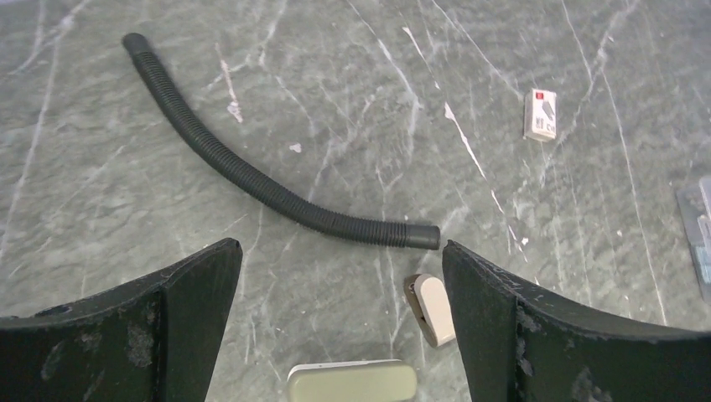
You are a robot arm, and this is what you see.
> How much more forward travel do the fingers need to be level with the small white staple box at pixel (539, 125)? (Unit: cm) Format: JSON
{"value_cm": 24.2}
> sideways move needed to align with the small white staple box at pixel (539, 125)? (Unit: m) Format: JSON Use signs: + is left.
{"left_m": -0.210}
